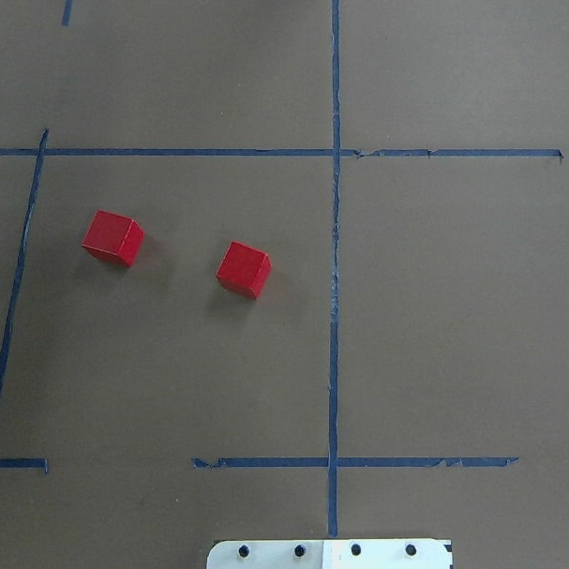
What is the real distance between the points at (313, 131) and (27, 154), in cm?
39.1
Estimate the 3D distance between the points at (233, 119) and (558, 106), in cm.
45.9
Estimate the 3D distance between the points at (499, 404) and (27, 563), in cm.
55.7
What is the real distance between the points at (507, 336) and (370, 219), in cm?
22.8
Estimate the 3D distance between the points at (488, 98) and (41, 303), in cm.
65.8
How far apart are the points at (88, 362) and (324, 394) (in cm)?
28.9
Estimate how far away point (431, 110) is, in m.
0.93
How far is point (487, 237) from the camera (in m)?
0.86
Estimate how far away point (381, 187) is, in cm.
88.4
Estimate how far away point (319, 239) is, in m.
0.85
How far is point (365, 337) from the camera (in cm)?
81.2
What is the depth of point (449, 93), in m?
0.93
